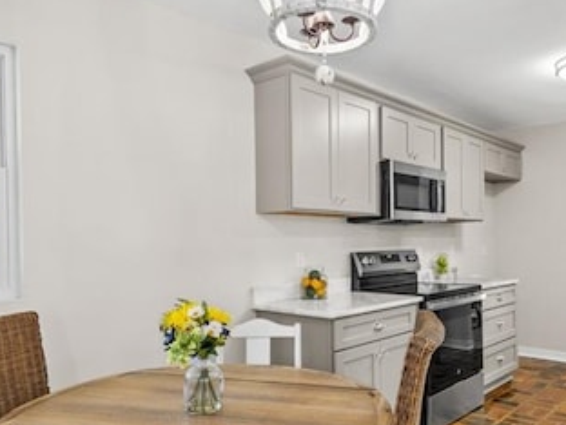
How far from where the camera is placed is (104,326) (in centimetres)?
256

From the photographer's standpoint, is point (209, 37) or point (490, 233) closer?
point (209, 37)

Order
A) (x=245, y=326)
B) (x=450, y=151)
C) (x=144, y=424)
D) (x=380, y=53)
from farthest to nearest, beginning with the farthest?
(x=450, y=151)
(x=380, y=53)
(x=245, y=326)
(x=144, y=424)

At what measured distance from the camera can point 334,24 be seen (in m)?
1.55

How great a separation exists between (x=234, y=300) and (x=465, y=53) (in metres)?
2.23

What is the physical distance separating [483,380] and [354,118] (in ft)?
7.42

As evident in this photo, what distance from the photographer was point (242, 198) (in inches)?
123

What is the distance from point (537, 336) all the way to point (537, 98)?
2488mm

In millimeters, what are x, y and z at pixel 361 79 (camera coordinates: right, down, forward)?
(643, -1046, 3938)

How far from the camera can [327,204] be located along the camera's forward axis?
316cm

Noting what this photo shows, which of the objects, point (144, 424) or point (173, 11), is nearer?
point (144, 424)

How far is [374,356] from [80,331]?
1562 millimetres

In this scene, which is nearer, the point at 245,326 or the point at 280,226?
the point at 245,326

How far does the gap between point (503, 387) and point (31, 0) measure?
4.17 m

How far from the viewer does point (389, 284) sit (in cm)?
392

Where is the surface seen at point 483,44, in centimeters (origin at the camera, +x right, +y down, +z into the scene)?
(131, -109, 314)

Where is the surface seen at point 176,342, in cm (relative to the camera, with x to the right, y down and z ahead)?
(-29, 37, 148)

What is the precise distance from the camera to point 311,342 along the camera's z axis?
110 inches

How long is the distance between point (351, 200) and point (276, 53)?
3.60ft

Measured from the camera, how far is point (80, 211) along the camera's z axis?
251cm

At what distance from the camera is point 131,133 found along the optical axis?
8.84ft

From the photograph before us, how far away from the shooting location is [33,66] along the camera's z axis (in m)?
2.43

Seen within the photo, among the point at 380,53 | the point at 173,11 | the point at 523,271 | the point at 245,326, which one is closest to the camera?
the point at 245,326
